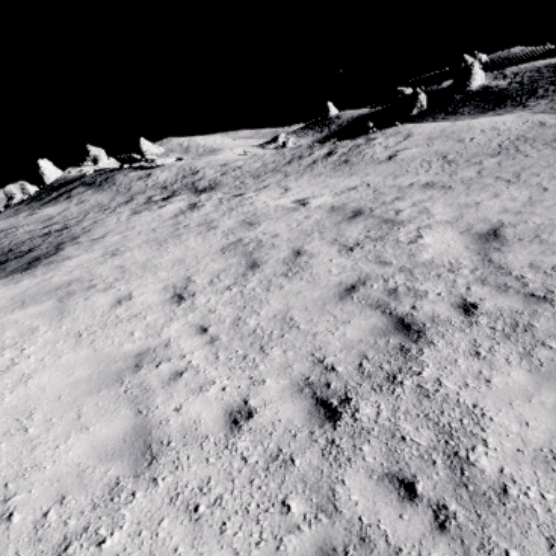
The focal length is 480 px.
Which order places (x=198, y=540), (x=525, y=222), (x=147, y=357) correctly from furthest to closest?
(x=525, y=222) > (x=147, y=357) > (x=198, y=540)

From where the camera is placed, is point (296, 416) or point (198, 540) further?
point (296, 416)

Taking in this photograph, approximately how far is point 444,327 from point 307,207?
9256 millimetres

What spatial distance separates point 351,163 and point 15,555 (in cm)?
2267

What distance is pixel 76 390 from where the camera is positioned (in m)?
6.22

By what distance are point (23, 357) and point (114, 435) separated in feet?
8.93

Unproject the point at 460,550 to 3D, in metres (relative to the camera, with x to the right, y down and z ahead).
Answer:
(1.45, 2.21, 3.92)

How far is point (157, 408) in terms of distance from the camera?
5798 millimetres

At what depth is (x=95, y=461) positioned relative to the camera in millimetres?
5005

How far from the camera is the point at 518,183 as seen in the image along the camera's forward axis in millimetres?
14423

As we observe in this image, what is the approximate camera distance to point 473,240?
10.6 meters

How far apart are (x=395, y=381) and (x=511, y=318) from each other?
2.38m

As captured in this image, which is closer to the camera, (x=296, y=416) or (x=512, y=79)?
(x=296, y=416)

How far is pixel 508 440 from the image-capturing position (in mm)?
5003

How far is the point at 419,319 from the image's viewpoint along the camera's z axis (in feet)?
24.7

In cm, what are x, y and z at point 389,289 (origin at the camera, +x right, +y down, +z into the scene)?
(189, 22, 867)

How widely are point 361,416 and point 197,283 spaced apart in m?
5.01

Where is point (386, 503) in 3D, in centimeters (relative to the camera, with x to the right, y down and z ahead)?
(97, 206, 437)

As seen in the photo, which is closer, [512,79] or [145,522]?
[145,522]

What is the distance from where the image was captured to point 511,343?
21.9 feet

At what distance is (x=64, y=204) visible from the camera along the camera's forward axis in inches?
1106

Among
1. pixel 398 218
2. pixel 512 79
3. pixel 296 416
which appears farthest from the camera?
pixel 512 79

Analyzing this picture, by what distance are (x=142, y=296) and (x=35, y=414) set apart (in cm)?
351
